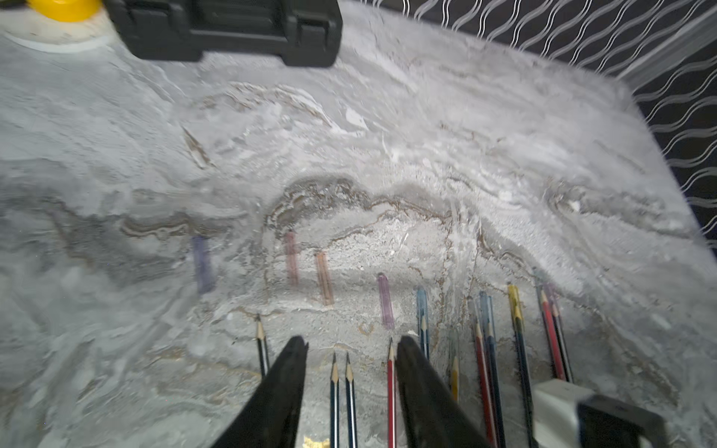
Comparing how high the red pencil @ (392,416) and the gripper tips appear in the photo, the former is lower.
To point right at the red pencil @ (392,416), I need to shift 35 millimeters right and 160 millimeters down.
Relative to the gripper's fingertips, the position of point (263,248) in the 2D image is higher.
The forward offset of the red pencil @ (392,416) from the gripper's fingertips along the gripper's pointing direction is 58 millimeters.
